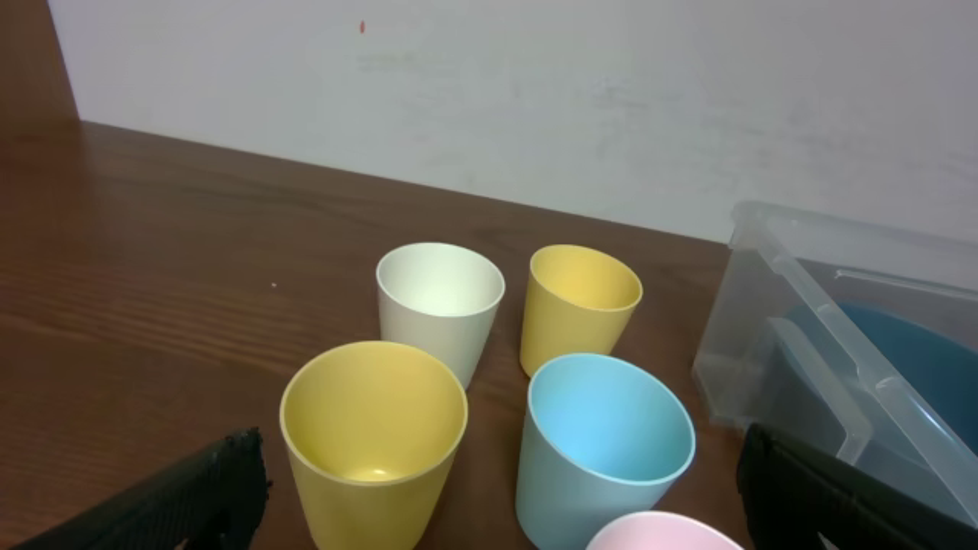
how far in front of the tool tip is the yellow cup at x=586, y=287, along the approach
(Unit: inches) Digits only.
9.7

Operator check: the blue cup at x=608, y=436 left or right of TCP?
right

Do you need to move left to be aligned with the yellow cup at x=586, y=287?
No

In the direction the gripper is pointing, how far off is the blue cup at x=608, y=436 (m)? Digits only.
0.134

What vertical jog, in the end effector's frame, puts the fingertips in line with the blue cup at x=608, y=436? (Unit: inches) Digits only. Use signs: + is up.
-5.0

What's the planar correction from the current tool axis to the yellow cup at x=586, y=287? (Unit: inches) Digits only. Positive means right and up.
2.7, -3.7

